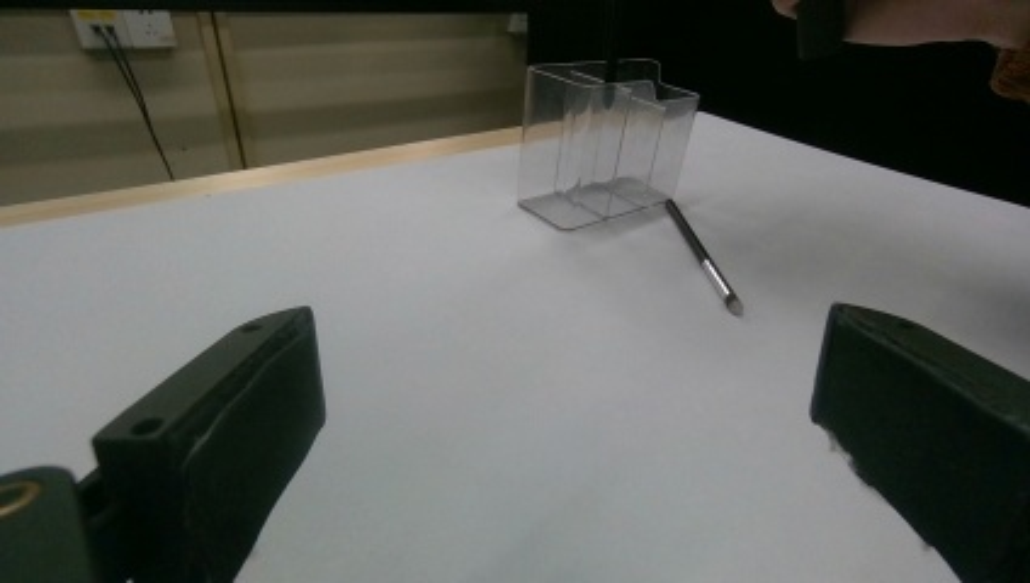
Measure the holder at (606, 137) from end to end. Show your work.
Physical size ≈ 11.7 cm
Edges: (600, 223), (614, 68)
Size in the image = √((614 - 600)² + (223 - 68)²) = 156 px
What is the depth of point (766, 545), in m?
0.183
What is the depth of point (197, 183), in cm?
44.1
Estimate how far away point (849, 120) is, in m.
0.836
